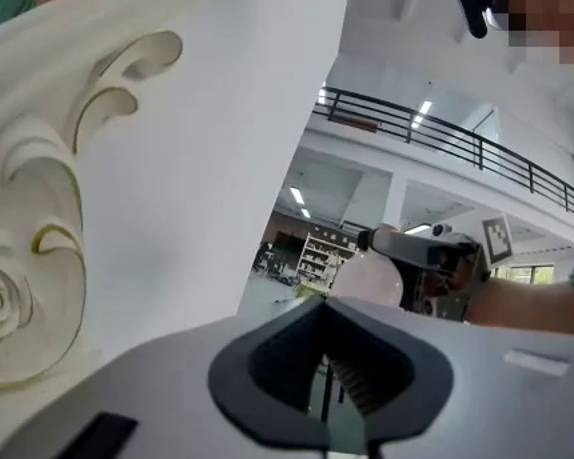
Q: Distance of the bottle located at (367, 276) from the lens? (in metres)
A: 0.19 metres
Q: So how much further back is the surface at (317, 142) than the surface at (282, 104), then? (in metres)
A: 2.22 metres
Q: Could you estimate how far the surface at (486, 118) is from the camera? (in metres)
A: 2.85 metres
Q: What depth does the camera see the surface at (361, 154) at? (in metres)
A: 2.54 metres
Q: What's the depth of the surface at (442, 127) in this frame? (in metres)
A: 2.57 metres
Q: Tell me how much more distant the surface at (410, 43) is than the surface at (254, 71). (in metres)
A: 2.34 metres
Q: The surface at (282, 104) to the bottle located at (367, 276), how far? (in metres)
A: 0.47 metres
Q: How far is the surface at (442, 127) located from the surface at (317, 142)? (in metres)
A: 2.32 metres
